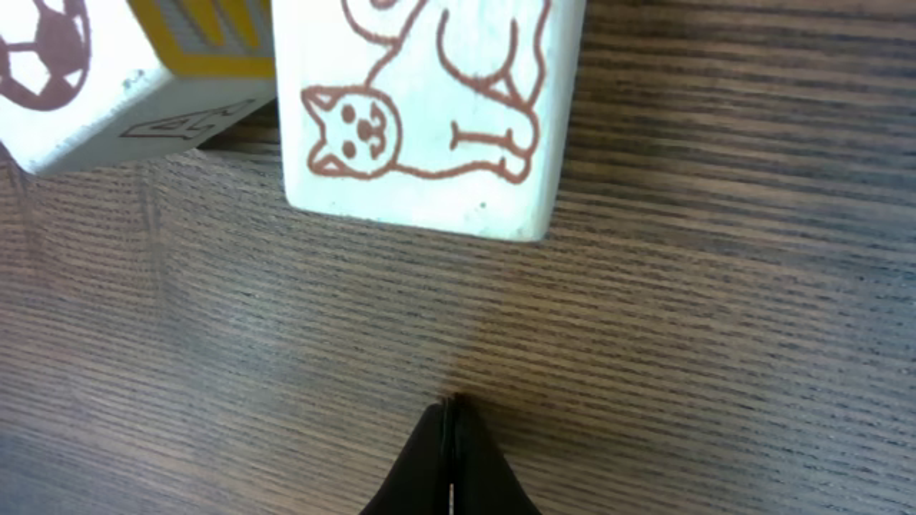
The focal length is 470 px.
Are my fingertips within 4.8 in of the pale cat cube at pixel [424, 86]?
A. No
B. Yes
B
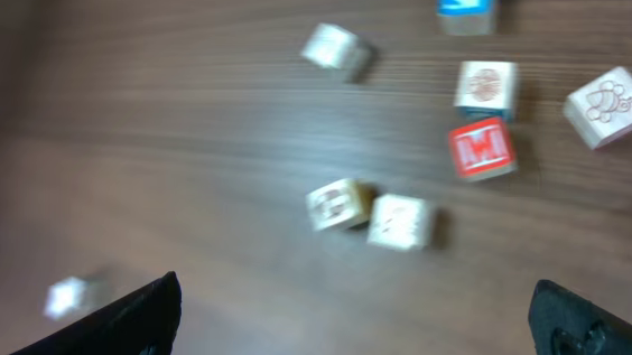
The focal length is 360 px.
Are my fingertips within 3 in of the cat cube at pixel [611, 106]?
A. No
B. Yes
A
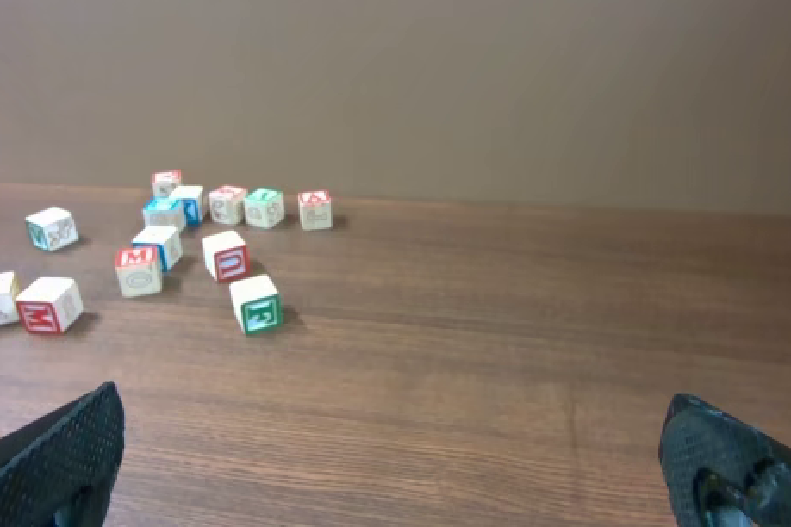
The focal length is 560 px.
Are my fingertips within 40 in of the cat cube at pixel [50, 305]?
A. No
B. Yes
B
